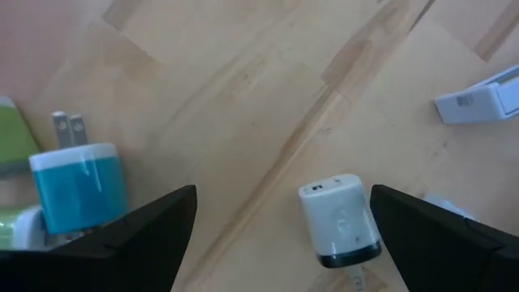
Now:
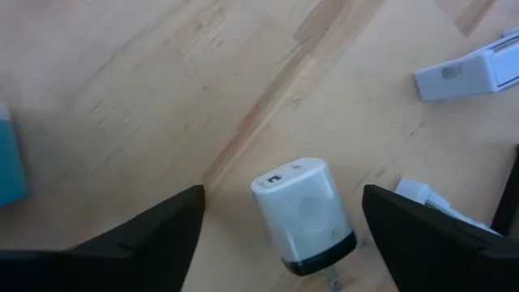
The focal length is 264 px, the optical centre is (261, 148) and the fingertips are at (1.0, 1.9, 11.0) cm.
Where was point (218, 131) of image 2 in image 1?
[264, 156]
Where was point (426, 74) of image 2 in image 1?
[444, 101]
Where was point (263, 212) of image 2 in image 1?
[306, 213]
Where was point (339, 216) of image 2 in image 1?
[366, 223]
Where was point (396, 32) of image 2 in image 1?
[415, 65]
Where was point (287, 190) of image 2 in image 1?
[326, 196]
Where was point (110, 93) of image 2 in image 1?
[183, 132]
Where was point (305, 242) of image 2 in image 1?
[336, 240]
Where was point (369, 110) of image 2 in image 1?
[394, 134]
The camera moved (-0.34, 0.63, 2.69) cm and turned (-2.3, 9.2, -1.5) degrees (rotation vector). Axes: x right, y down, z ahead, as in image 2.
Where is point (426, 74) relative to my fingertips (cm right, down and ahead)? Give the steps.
Match in image 1: (444, 101)
Lens distortion: small
With the camera's turn undone = (444, 101) rotated by (2.3, -9.2, 1.5) degrees = (389, 99)
Shift in x = 389 - 426 = -37 px
Pixels from centre = 389 - 261 = 128 px
Depth = (focal length × move right - pixels from centre × move ahead) / shift = (264 × (-0.34) - 128 × 2.69) / (-37) = (-89.76 - 344.32) / (-37) = -434.08 / (-37) = 11.7 cm
Right of the camera = (x - centre x) × depth / focal length = (426 - 261) × 11.7 / 264 = 7.3 cm
Down from the camera = (y - centre y) × depth / focal length = (74 - 148) × 11.7 / 264 = -3.3 cm
From the fingertips = (right, down, depth) - fingertips = (7.3, -3.3, 11.7) - (1.0, 1.9, 11.0) = (6.3, -5.2, 0.7) cm
Between the fingers? no
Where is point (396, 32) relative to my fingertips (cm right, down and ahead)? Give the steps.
Match in image 1: (415, 65)
Lens distortion: small
With the camera's turn undone = (415, 65) rotated by (2.3, -9.2, 1.5) degrees = (366, 63)
Shift in y = 63 - 32 = 31 px
Pixels from centre = 63 - 148 = -85 px
Depth = (focal length × move down - pixels from centre × move ahead) / shift = (264 × 0.63 - (-85) × 2.69) / 31 = (166.32 - (-228.65)) / 31 = 394.97 / 31 = 12.7 cm
Right of the camera = (x - centre x) × depth / focal length = (396 - 261) × 12.7 / 264 = 6.5 cm
Down from the camera = (y - centre y) × depth / focal length = (32 - 148) × 12.7 / 264 = -5.6 cm
From the fingertips = (right, down, depth) - fingertips = (6.5, -5.6, 12.7) - (1.0, 1.9, 11.0) = (5.5, -7.5, 1.7) cm
Between the fingers? no
